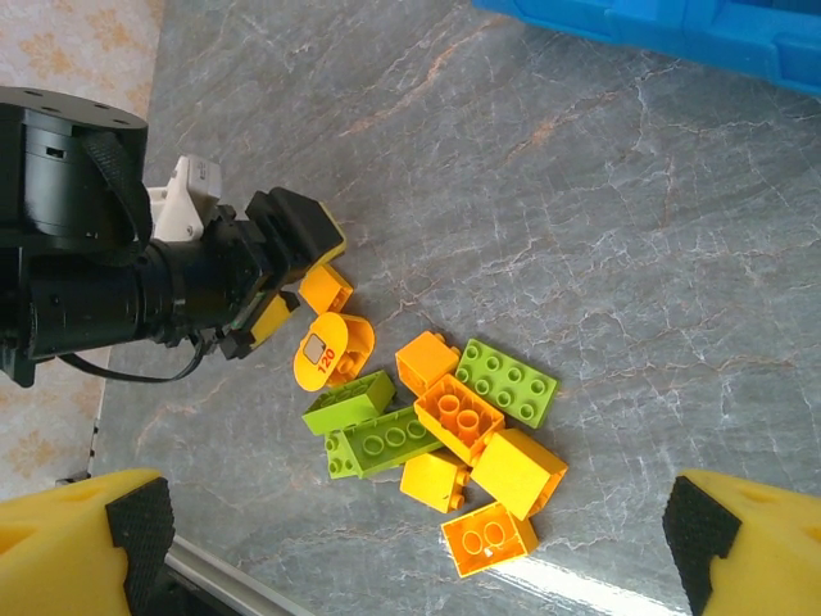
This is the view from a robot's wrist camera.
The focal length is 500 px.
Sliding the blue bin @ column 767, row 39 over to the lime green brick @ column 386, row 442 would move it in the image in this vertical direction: down.
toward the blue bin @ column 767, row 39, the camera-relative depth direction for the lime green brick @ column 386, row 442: closer
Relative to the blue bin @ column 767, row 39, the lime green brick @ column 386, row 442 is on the left in the image.
